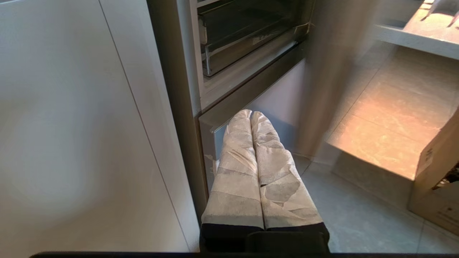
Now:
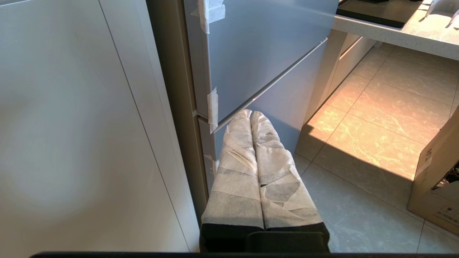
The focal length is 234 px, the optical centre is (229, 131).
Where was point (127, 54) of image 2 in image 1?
[127, 53]
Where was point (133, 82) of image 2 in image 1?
[133, 81]
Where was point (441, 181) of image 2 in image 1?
[442, 181]
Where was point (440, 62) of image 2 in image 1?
[441, 62]
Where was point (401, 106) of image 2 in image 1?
[401, 106]
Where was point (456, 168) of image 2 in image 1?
[456, 168]
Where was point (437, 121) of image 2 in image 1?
[438, 121]
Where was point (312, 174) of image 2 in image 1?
[312, 173]
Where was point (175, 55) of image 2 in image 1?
[175, 54]
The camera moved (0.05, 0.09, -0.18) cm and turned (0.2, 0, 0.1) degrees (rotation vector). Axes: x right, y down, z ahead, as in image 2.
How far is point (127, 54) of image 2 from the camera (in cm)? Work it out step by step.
Same point in image 1: (127, 53)
Lens distortion: small
Corrected for the turn = (127, 53) rotated by (-0.2, 0, -0.1) degrees = (127, 54)
Parallax in x = 127 − 127 = 0 px, too small to triangulate
Estimated depth ≈ 33.9 cm
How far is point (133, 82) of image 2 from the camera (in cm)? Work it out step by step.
Same point in image 1: (133, 81)
Lens distortion: small
Corrected for the turn = (133, 81) rotated by (-0.2, 0, -0.1) degrees = (133, 82)
Parallax in x = 133 − 133 = 0 px, too small to triangulate
Estimated depth ≈ 36.9 cm
